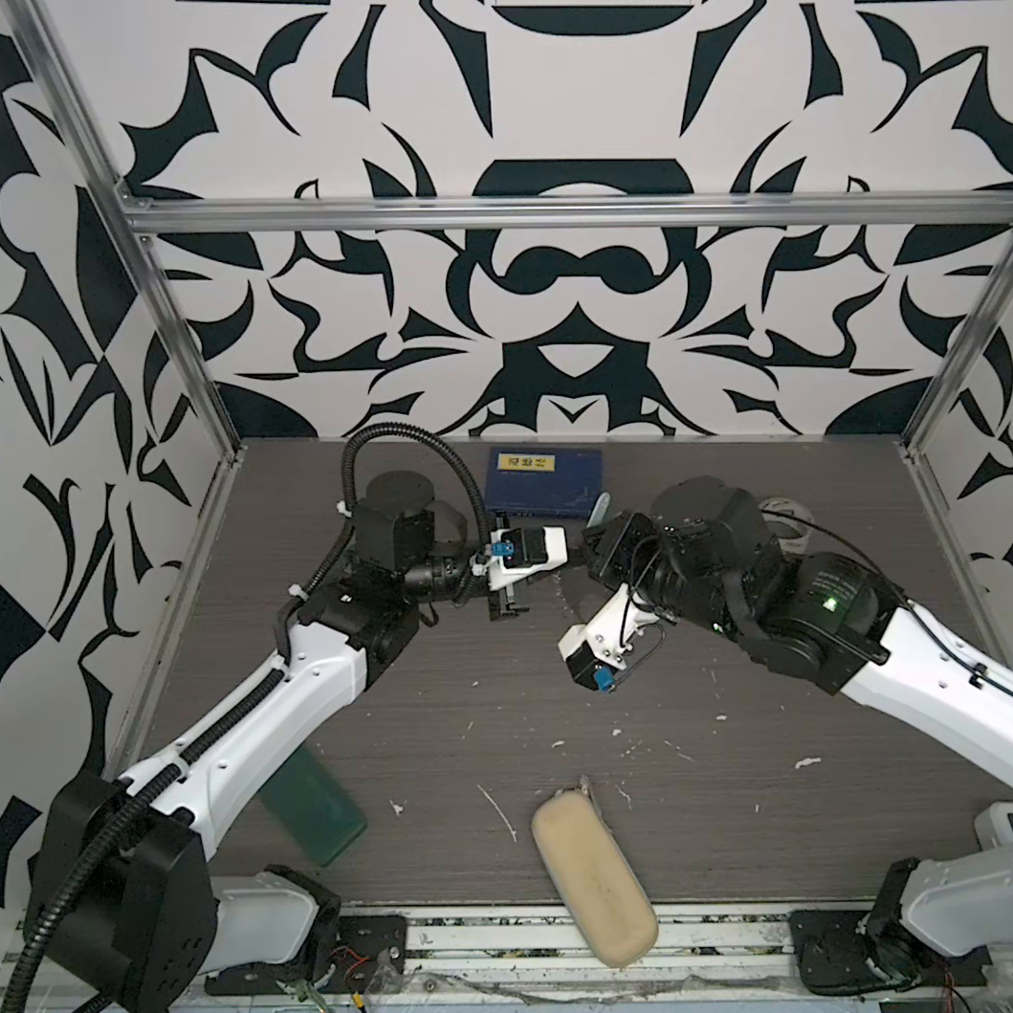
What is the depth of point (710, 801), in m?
0.86
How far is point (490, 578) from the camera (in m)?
0.65
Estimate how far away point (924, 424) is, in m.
1.22
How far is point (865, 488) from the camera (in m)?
1.21
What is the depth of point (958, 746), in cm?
45.7
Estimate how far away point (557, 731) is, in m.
0.91
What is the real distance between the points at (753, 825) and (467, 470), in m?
0.58
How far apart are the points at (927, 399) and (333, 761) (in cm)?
107.0
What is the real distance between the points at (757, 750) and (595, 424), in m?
0.59
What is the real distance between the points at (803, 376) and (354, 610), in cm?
88.0
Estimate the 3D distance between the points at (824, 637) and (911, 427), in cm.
95.4
